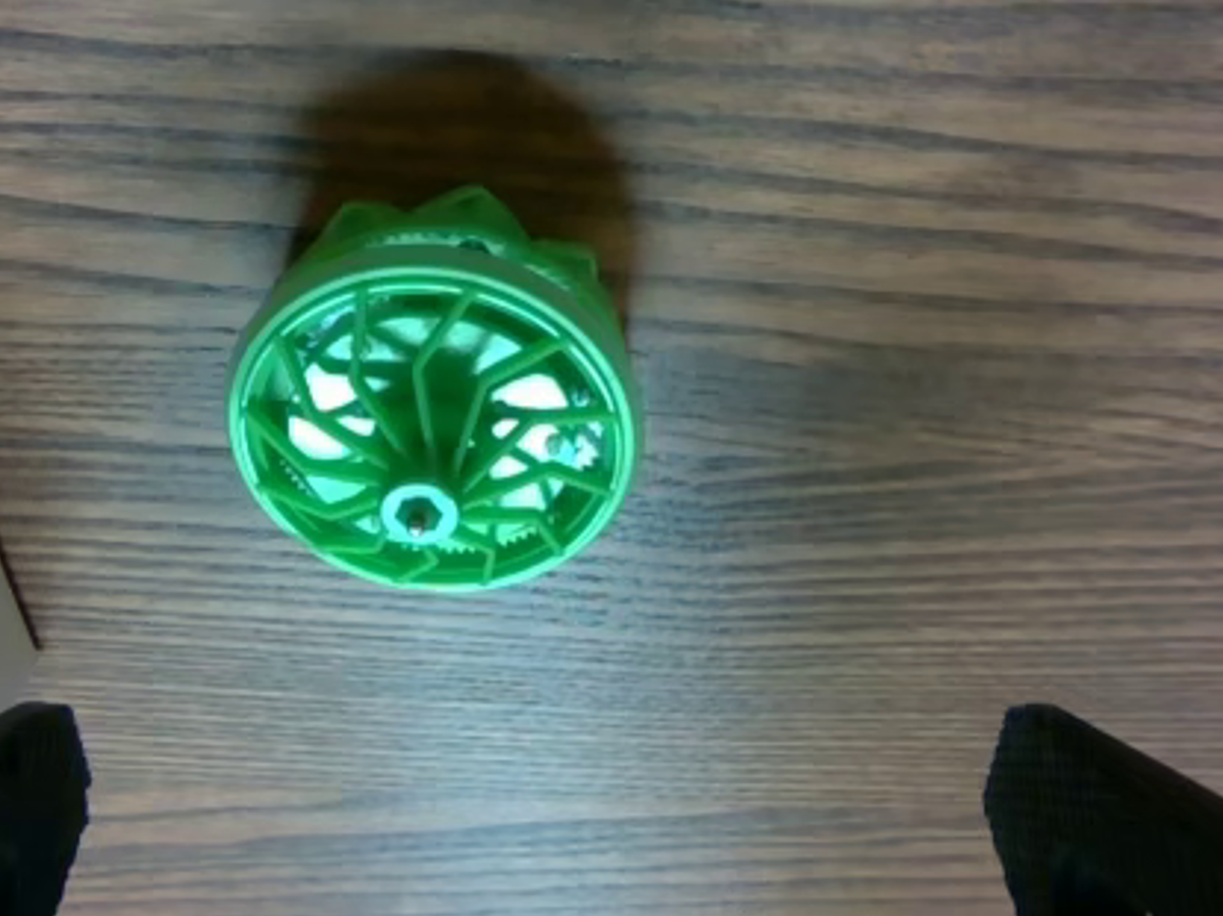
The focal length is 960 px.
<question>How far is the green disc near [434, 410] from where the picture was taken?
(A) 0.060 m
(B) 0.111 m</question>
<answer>(B)</answer>
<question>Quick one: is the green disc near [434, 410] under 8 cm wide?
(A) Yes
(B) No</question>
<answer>(A)</answer>
